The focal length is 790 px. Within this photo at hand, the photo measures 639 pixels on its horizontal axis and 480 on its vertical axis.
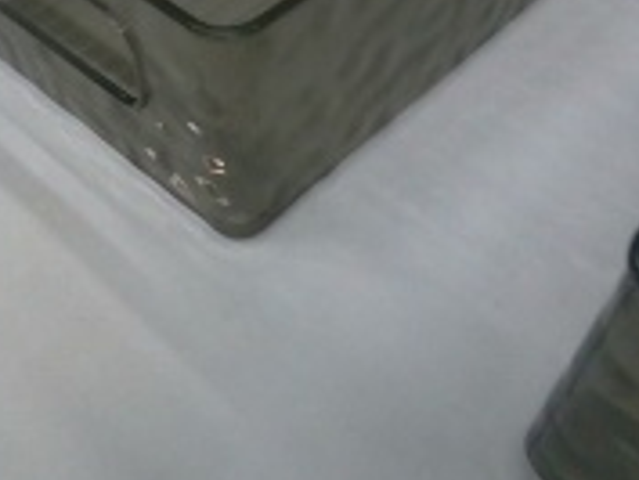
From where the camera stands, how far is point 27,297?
0.21m

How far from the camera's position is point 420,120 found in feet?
0.83

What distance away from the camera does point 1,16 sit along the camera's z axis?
0.23 m

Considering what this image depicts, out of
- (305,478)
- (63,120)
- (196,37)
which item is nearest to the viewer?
(196,37)

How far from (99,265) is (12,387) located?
0.04m

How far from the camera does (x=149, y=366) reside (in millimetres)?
199

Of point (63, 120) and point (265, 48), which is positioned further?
point (63, 120)

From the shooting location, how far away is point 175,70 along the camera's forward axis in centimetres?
18.1

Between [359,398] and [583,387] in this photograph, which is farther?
[359,398]

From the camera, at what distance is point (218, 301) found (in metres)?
0.21

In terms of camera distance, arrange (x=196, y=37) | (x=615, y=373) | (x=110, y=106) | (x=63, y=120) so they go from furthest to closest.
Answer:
1. (x=63, y=120)
2. (x=110, y=106)
3. (x=196, y=37)
4. (x=615, y=373)

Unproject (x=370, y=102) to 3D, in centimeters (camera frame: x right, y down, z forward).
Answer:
(1.4, -4.0, 23.1)

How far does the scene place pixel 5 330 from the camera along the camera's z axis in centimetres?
20.3

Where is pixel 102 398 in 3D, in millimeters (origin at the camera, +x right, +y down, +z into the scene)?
(-55, 40, 193)

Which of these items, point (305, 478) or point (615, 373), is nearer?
point (615, 373)

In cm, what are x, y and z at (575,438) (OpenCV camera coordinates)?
(4.9, 3.9, 16.5)

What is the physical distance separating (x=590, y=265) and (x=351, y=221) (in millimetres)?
64

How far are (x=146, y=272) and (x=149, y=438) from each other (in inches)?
1.91

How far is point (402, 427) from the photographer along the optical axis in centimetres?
19.4

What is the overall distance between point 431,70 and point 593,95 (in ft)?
0.18

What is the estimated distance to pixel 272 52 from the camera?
174mm

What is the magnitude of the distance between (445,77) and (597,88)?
47 mm

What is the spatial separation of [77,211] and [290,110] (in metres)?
0.07
